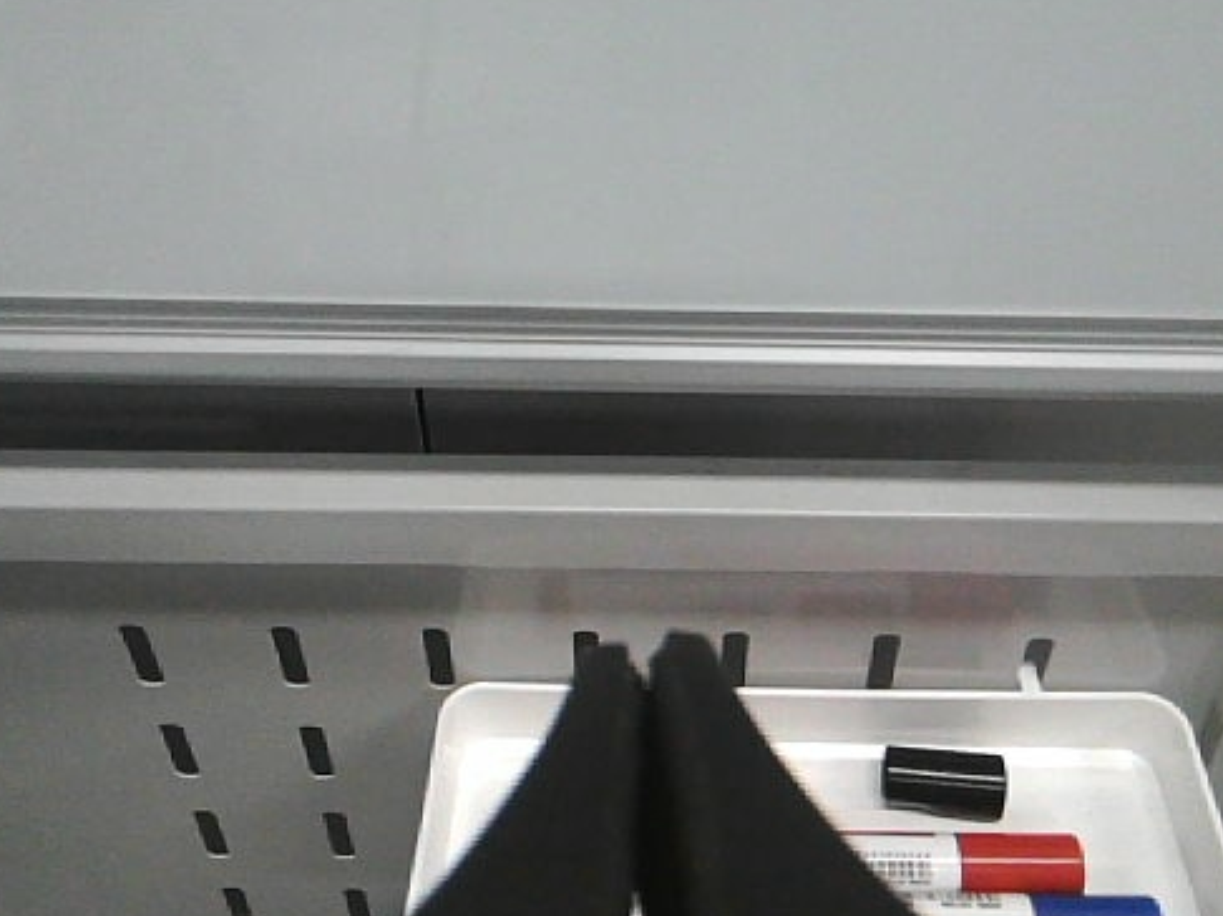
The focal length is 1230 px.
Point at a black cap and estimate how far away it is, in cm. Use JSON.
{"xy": [927, 778], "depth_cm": 33.6}
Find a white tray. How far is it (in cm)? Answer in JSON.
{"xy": [1105, 766], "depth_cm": 34.4}
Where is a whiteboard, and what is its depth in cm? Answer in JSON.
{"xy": [997, 71], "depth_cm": 22.4}
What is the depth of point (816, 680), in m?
0.349
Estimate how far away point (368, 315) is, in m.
0.256
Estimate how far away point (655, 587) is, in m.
0.320
